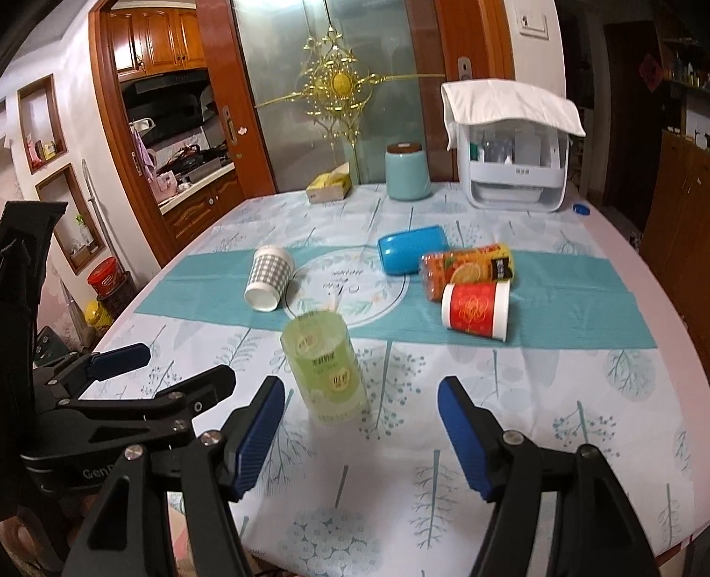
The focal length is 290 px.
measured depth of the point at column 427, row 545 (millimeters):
154
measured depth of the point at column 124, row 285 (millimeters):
1140
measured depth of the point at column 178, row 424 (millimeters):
86
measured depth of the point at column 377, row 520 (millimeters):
181
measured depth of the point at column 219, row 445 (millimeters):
73
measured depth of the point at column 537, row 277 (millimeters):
382
